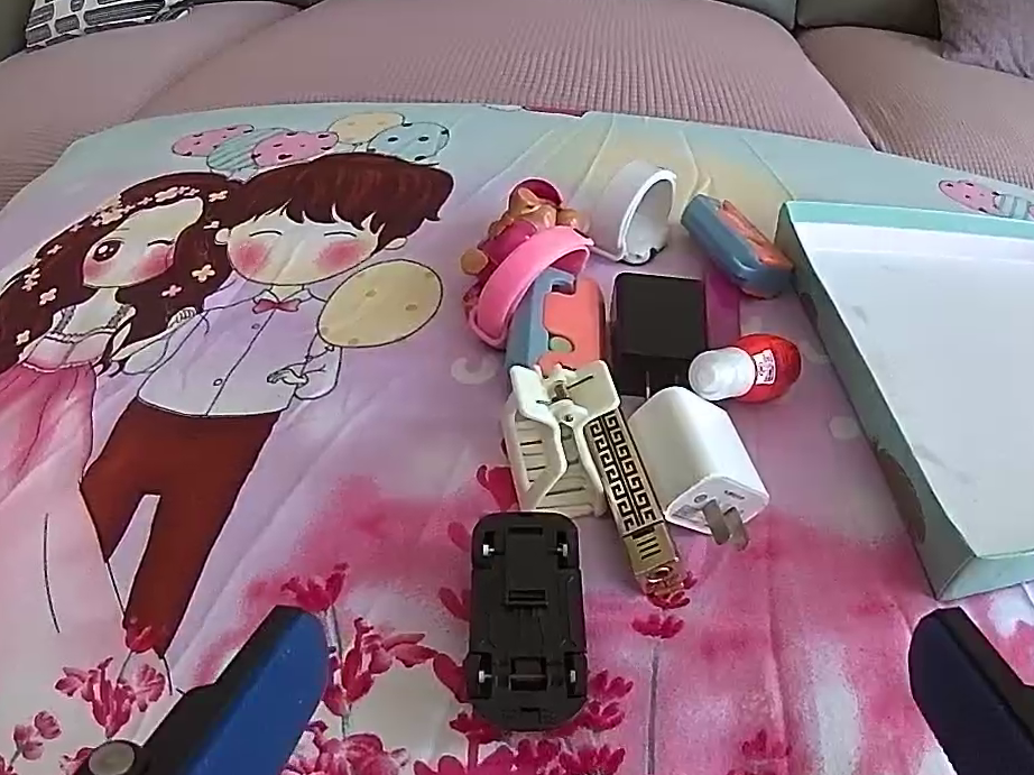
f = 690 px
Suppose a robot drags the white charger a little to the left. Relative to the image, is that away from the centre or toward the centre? toward the centre
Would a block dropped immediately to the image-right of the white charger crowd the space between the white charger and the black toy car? no
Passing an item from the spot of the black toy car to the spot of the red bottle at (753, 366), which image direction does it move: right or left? right
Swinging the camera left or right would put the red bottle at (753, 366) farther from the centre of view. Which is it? left
